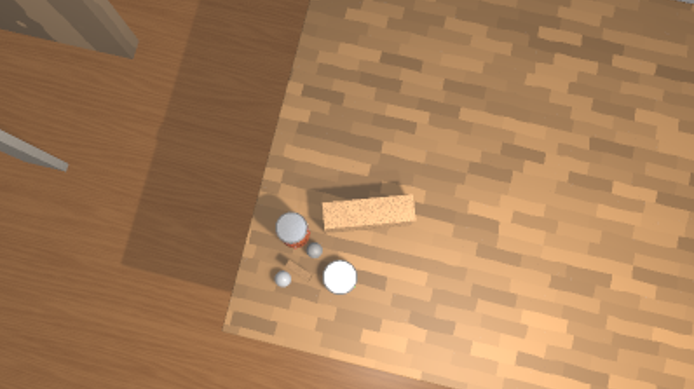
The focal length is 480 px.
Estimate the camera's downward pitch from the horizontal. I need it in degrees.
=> Around 78°
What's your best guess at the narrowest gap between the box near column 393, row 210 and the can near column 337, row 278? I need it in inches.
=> Around 3 inches
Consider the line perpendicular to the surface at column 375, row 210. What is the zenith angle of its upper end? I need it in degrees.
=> Around 0°
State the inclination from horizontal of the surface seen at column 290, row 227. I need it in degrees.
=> Around 0°
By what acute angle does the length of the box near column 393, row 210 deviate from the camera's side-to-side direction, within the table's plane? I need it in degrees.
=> Around 6°
